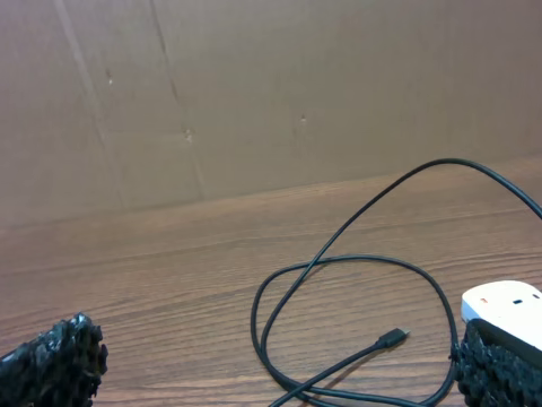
**Need the closer of the point at (228,363) and the point at (54,143) to the camera.**
the point at (228,363)

**what depth is the point at (516,119) at**
around 57.1 cm

**Next, the distance between the point at (513,54) and the point at (54,143).**
around 74.9 cm

**How far would I have to move to get from the point at (228,363) to the point at (333,76) in a straight line?**
around 43.5 cm

**Compute the depth of the point at (513,54) in camera coordinates.**
around 53.3 cm

